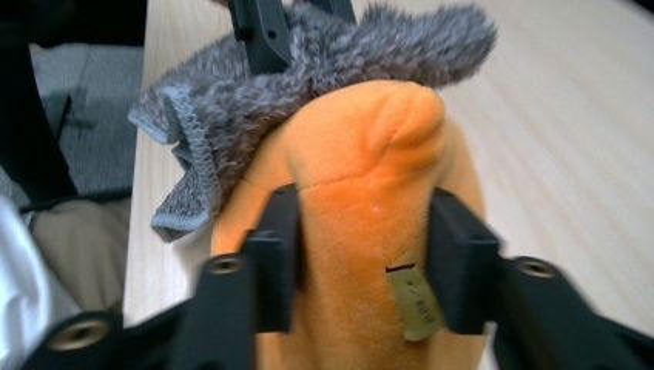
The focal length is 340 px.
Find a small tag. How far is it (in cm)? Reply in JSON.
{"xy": [417, 304], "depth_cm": 8.5}
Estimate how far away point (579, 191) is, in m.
0.25
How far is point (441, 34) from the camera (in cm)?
11.8
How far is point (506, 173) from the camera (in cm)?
25.6
